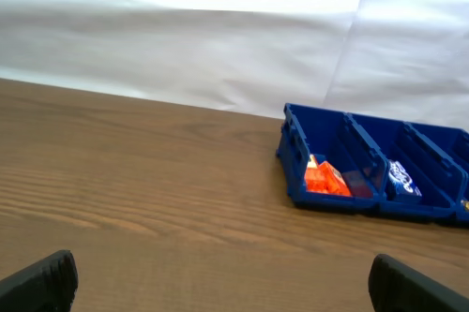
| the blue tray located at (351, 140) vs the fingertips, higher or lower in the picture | higher |
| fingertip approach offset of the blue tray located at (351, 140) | 33.5 cm |
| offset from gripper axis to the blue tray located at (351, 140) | right 16.8 cm, down 9.1 cm |
